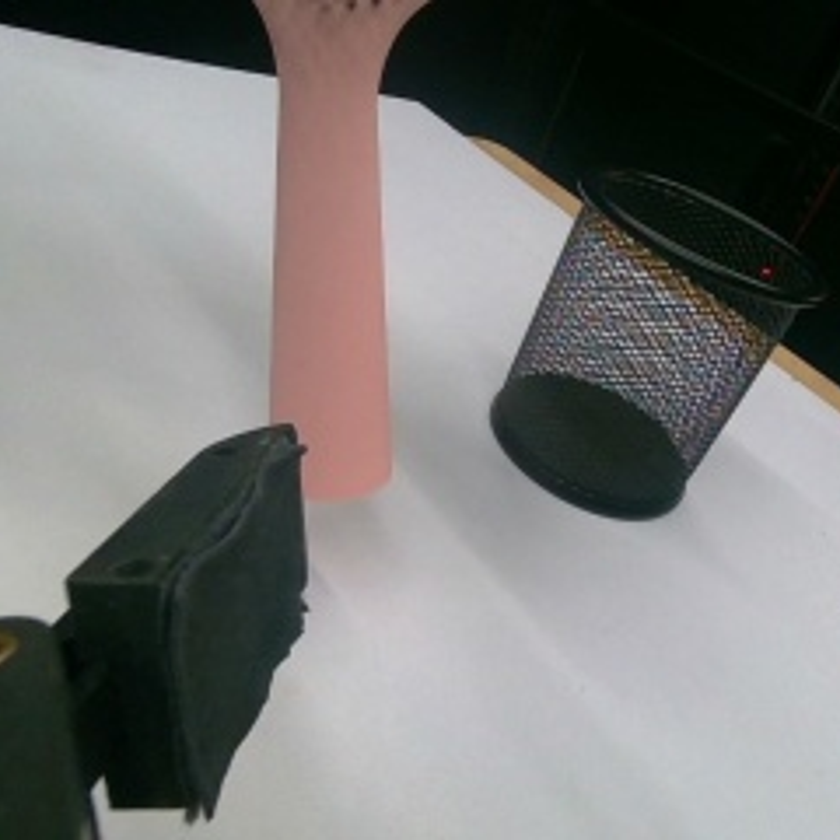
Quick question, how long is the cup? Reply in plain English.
Judging from the image, the cup is about 5.0 inches long.
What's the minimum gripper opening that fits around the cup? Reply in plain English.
A gripper closing on the cup needs an opening of about 3.0 inches.
